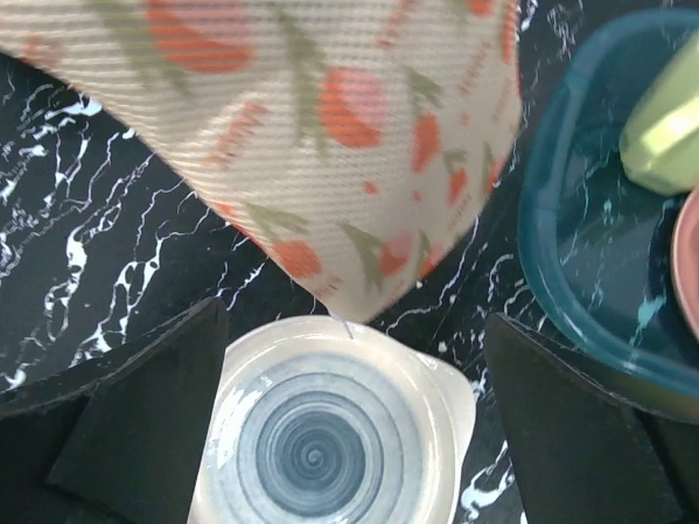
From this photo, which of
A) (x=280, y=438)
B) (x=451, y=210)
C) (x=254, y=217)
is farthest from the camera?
(x=280, y=438)

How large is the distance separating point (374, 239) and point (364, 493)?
0.21 meters

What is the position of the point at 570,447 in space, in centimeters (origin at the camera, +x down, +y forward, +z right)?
(3.7, 8.9, 4.4)

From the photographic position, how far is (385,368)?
313 millimetres

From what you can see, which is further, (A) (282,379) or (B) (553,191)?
(A) (282,379)

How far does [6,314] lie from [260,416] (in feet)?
0.70

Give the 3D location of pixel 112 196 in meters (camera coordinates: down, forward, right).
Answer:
(-0.053, 0.370, -0.192)

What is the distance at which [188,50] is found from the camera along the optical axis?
0.11 meters

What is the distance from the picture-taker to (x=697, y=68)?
0.852 feet

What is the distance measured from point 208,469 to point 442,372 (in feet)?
0.55

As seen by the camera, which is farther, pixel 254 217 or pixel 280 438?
pixel 280 438

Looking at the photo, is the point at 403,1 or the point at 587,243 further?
the point at 587,243

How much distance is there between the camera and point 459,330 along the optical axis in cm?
33.1

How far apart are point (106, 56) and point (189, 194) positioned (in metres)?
0.28

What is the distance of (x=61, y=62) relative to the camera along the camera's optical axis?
10.5 cm

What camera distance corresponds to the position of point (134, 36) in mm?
103

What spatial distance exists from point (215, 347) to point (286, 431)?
18.6cm

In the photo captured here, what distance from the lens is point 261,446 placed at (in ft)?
1.00

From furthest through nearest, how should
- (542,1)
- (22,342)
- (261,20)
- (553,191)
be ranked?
(542,1) → (22,342) → (553,191) → (261,20)

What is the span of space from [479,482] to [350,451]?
8.9 centimetres

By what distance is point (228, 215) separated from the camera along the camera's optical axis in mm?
141

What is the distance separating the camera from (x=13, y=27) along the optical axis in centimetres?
9.8

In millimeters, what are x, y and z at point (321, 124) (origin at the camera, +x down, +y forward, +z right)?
(-39, 130, -8)
